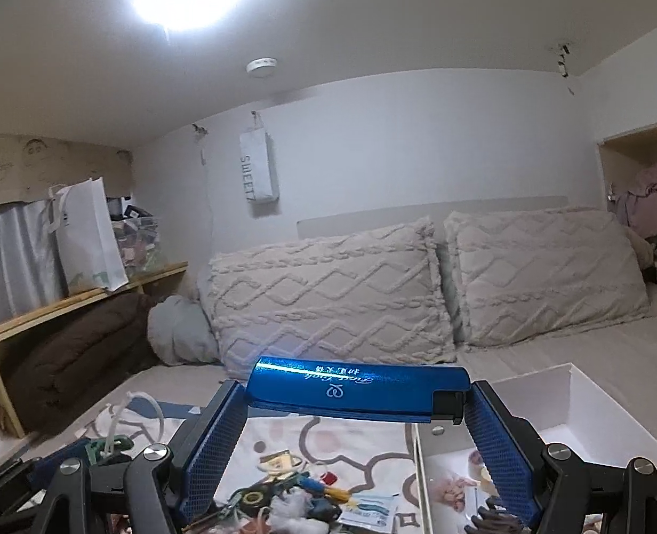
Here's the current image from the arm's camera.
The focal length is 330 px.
<question>From the camera's point of view, is the box seen at (x=600, y=411) or the long blue lighter seen at (x=354, y=390) farther away?</question>
<answer>the box</answer>
<question>how far between the spot at pixel (x=138, y=253) and the long blue lighter seen at (x=354, y=390)</question>
<answer>120.0 cm</answer>
<question>how much further back is the spot at pixel (x=394, y=432) compared to the spot at pixel (x=279, y=367)</question>
<answer>37.2 cm</answer>
<question>Work out how far the spot at pixel (x=138, y=253) is from the camera's viewpoint.</question>
<answer>106.9 cm</answer>
<question>How far does the spot at pixel (x=407, y=509) lie from the point of view of this shot?</question>
<answer>33.2 cm</answer>
<question>As seen in the photo, which lies farther from the camera: the spot at pixel (x=532, y=364) or the spot at pixel (x=218, y=304)?</question>
<answer>the spot at pixel (x=218, y=304)</answer>
